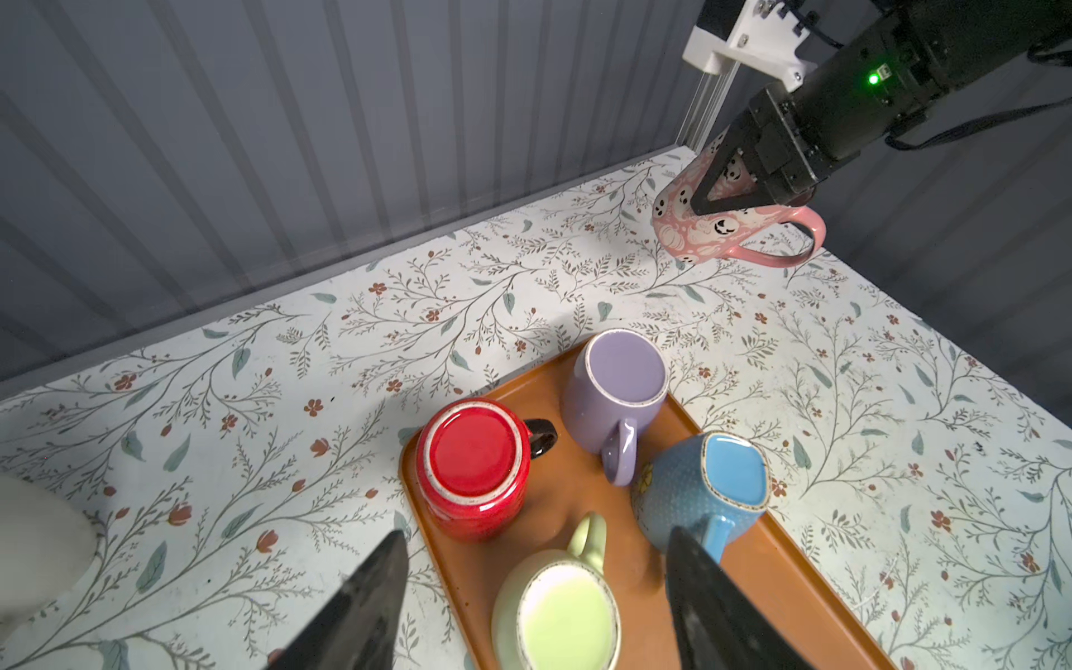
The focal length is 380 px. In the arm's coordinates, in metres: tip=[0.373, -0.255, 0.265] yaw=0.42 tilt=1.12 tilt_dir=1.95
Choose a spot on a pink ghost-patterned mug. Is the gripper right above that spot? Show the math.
Pink ghost-patterned mug: at (713, 232)
Spot straight below the gripper: (511, 604)
Offset right in the picture ≈ 0.174 m
Offset up in the picture ≈ 0.259 m
Picture right, in the arm's axes = (cos(yaw), sin(yaw)) = (cos(0.42), sin(0.42)) = (0.913, 0.408)
Picture up, in the arm's axes = (-sin(yaw), cos(yaw)) = (-0.408, 0.913)
Move = offset right × picture right + offset up × picture up = 0.174 × (0.913, 0.408) + 0.259 × (-0.408, 0.913) = (0.053, 0.307) m
New position = tip + move = (0.373, -0.255) + (0.053, 0.307) = (0.426, 0.052) m
Distance to move = √(0.053² + 0.307²) = 0.312 m
Lined up (within 0.02 m)? 0.312 ≥ 0.02, so no
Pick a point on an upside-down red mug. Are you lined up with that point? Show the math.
Upside-down red mug: at (472, 464)
Spot straight below the gripper: (511, 604)
Offset right in the picture ≈ -0.029 m
Offset up in the picture ≈ 0.078 m
Picture right, in the arm's axes = (cos(yaw), sin(yaw)) = (cos(0.42), sin(0.42)) = (0.913, 0.408)
Picture up, in the arm's axes = (-sin(yaw), cos(yaw)) = (-0.408, 0.913)
Move = offset right × picture right + offset up × picture up = -0.029 × (0.913, 0.408) + 0.078 × (-0.408, 0.913) = (-0.058, 0.059) m
New position = tip + move = (0.373, -0.255) + (-0.058, 0.059) = (0.315, -0.196) m
Distance to move = √((-0.058)² + 0.059²) = 0.083 m
Lined up (within 0.02 m)? 0.083 ≥ 0.02, so no
